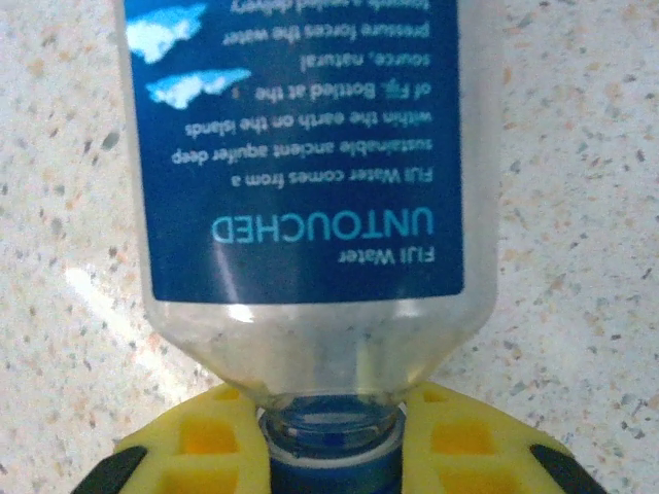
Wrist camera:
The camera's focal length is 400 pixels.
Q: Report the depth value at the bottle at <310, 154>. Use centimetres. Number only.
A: 5.1
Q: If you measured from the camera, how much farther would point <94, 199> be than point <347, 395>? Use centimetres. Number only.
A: 4.5
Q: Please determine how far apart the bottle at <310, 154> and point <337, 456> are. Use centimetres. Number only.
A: 4.7
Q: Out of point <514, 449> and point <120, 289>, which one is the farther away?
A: point <120, 289>
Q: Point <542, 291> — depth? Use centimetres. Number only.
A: 10.1
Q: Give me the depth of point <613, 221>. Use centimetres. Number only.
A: 9.8
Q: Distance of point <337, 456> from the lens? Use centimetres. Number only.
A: 6.4
